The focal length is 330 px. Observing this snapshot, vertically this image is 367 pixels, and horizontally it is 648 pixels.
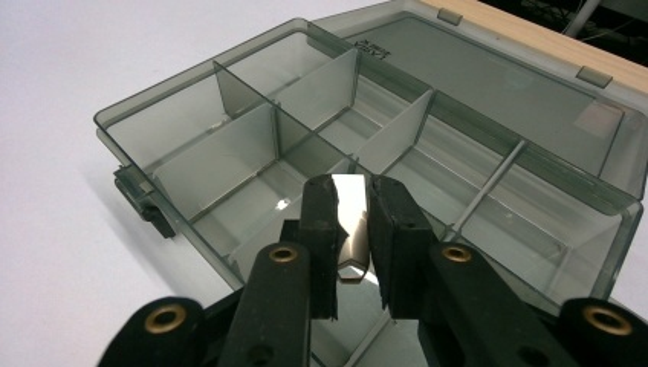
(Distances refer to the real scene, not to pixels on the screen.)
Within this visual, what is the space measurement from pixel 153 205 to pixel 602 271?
17.2 centimetres

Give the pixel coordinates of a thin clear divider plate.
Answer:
[352, 219]

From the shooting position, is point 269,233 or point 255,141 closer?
point 269,233

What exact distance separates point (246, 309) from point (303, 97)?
0.14m

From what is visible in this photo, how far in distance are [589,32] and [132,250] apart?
6.097 ft

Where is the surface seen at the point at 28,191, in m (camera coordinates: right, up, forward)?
(-0.151, -0.005, 0.169)

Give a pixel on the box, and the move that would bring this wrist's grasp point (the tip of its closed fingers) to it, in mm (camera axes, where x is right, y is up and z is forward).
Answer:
[230, 153], offset (-52, 20, 40)

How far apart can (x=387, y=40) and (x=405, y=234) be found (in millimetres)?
224

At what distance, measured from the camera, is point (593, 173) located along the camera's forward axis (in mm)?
187

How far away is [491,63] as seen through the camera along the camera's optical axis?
250 mm

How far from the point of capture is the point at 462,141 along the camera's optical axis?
0.572 feet

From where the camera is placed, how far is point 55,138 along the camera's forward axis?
191 millimetres

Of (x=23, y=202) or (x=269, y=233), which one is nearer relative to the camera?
(x=269, y=233)

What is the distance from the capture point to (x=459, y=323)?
54 mm

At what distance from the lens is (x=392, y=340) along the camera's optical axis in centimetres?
13.2

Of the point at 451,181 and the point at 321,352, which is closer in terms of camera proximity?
the point at 321,352

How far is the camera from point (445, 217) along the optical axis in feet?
0.55

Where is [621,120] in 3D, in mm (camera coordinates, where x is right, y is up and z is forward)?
(192, 41, 213)

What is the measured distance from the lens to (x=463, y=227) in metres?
0.17
